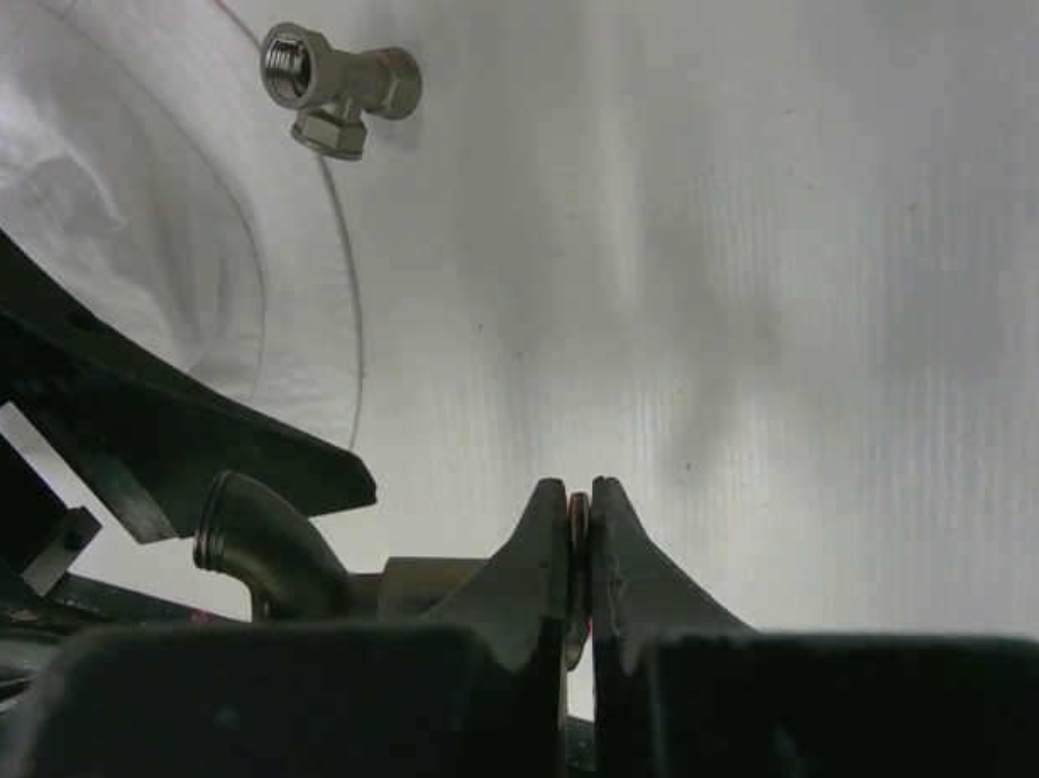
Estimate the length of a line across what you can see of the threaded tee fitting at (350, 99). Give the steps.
True size ≈ 5.4 cm
Edge pixels: (261, 79), (410, 113)
Size in the image = √((410 - 261)² + (113 - 79)²) = 153 px
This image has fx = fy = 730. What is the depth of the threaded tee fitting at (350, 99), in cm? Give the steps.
Depth = focal length × true size / size in the image = 730 × 5.4 / 153 = 25.8 cm
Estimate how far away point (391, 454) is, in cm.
33.2
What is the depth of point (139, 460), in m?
0.185
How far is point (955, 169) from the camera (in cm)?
20.0
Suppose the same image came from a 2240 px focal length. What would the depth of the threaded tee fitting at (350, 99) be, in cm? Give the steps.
Depth = focal length × true size / size in the image = 2240 × 5.4 / 153 = 79.1 cm
